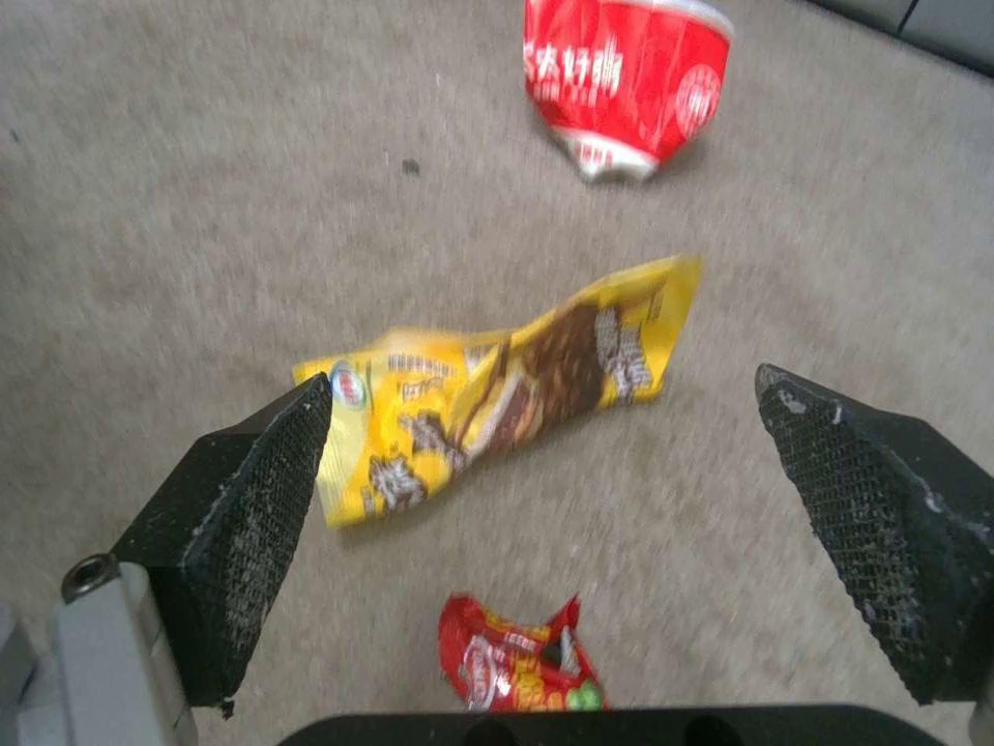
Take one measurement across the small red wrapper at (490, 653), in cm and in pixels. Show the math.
Real span ≈ 5.7 cm
Opposite edges: (438, 653), (586, 653)
Span in pixels = 586 − 438 = 148 px
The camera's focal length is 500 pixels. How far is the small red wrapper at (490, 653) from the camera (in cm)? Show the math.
Distance from the camera = focal length × real span ÷ span in pixels = 500 × 5.7 ÷ 148 = 19.3 cm
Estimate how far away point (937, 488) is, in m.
0.075
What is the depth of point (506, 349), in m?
0.234
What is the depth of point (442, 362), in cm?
24.2
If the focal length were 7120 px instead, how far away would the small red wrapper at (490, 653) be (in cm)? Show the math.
Distance from the camera = focal length × real span ÷ span in pixels = 7120 × 5.7 ÷ 148 = 274.2 cm
